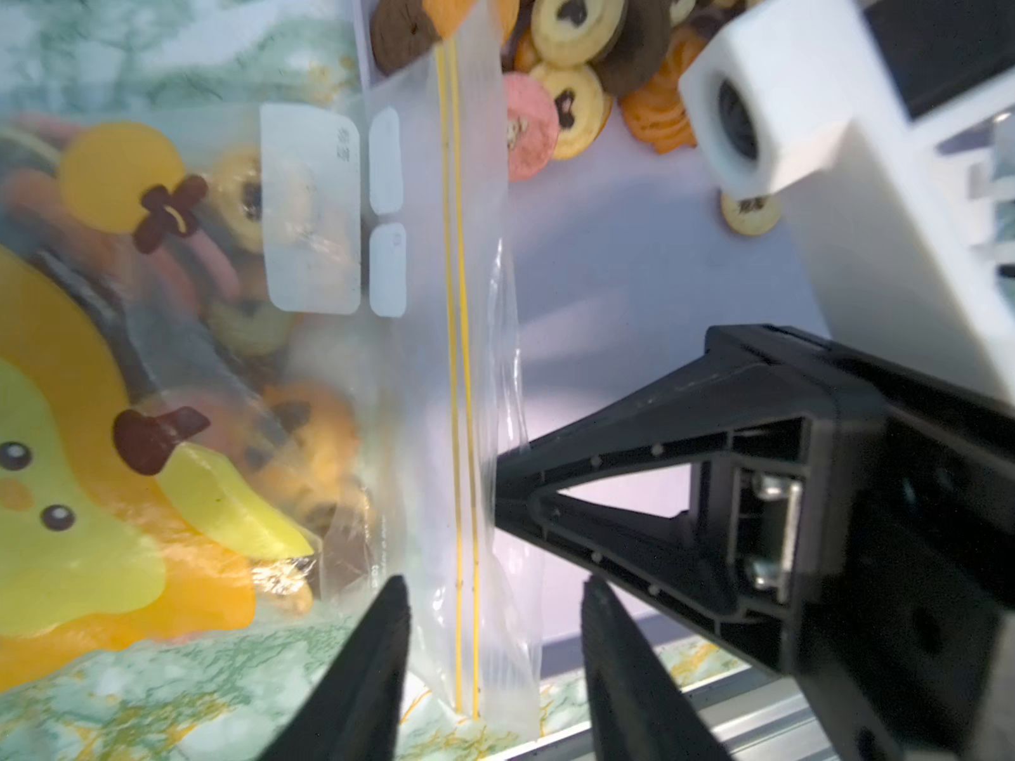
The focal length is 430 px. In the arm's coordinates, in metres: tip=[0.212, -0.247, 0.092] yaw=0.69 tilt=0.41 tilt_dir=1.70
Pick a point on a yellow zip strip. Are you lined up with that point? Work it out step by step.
Yellow zip strip: pixel (460, 624)
Going straight down, the gripper lands at: (440, 463)
Offset right in the image ≈ -0.002 m
Offset up in the image ≈ -0.029 m
Image right, in the arm's axes = (cos(yaw), sin(yaw)) = (cos(0.69), sin(0.69)) = (0.771, 0.637)
Image up, in the arm's axes = (-sin(yaw), cos(yaw)) = (-0.637, 0.771)
Move = offset right × image right + offset up × image up = -0.002 × (0.771, 0.637) + (-0.029) × (-0.637, 0.771) = (0.017, -0.024) m
Target = tip + move = (0.212, -0.247) + (0.017, -0.024) = (0.229, -0.271) m
Length of the move = √(0.017² + (-0.024)²) = 0.029 m
Lined up (within 0.02 m)? 0.029 ≥ 0.02, so no
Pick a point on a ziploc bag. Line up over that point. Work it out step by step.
Ziploc bag: pixel (159, 463)
Going straight down, the gripper lands at: (440, 463)
Offset right in the image ≈ -0.086 m
Offset up in the image ≈ 0.019 m
Image right, in the arm's axes = (cos(yaw), sin(yaw)) = (cos(0.69), sin(0.69)) = (0.771, 0.637)
Image up, in the arm's axes = (-sin(yaw), cos(yaw)) = (-0.637, 0.771)
Move = offset right × image right + offset up × image up = -0.086 × (0.771, 0.637) + 0.019 × (-0.637, 0.771) = (-0.078, -0.040) m
Target = tip + move = (0.212, -0.247) + (-0.078, -0.040) = (0.134, -0.287) m
Length of the move = √((-0.078)² + (-0.040)²) = 0.088 m
Already lined up (within 0.02 m)? 0.088 ≥ 0.02, so no
